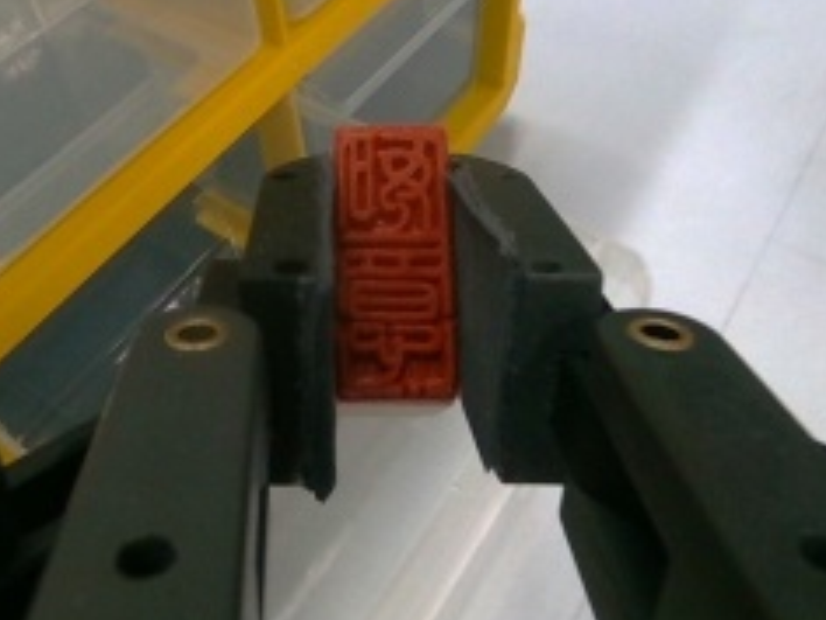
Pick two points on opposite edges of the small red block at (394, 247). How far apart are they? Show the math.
Actual size ≈ 4.1 cm
Edge pixels: (392, 128), (398, 401)
Apparent size = sqrt((398 - 392)^2 + (401 - 128)^2) = 273 px
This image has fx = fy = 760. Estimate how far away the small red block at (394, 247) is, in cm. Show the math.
Depth = focal length * actual size / apparent size = 760 * 4.1 / 273 = 11.4 cm
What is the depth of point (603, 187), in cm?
32.0
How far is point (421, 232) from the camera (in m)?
0.109
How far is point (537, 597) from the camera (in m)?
0.226
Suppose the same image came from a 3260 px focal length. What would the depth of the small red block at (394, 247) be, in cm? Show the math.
Depth = focal length * actual size / apparent size = 3260 * 4.1 / 273 = 49.0 cm
